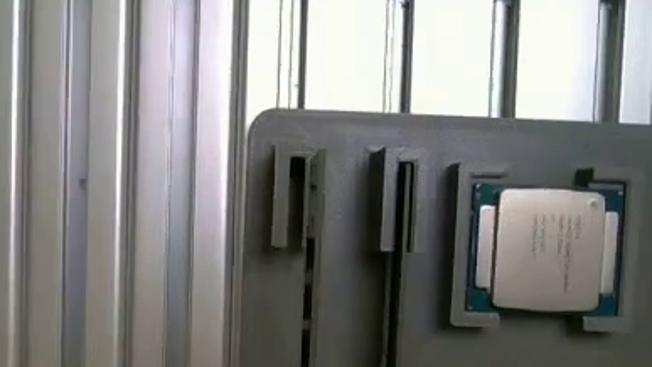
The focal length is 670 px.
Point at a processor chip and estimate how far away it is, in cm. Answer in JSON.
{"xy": [548, 261], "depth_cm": 22.7}
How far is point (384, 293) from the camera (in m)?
0.236
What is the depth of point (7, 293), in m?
0.251
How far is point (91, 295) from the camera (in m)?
0.251
